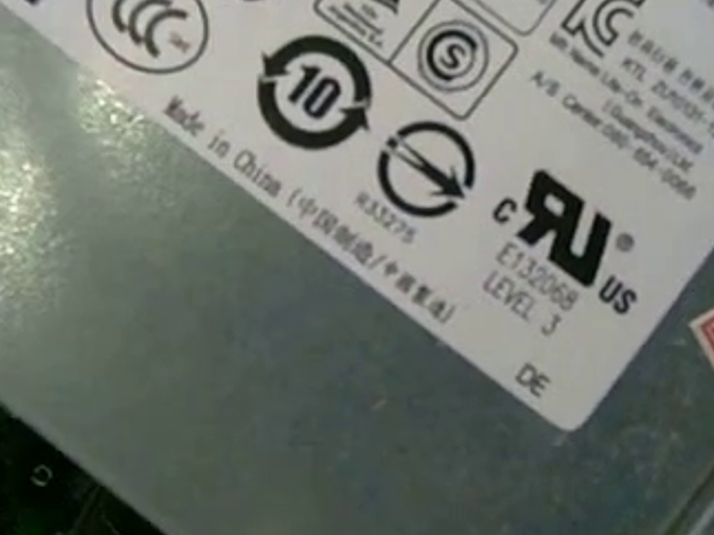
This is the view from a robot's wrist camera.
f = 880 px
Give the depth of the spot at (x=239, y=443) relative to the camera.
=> 0.053 m
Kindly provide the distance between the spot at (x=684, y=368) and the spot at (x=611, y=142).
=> 0.014 m
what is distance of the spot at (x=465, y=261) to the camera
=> 0.053 m
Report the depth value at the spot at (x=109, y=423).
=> 0.053 m
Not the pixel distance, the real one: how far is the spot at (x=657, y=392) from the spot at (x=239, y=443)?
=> 0.025 m
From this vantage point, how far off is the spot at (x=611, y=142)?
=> 0.053 m
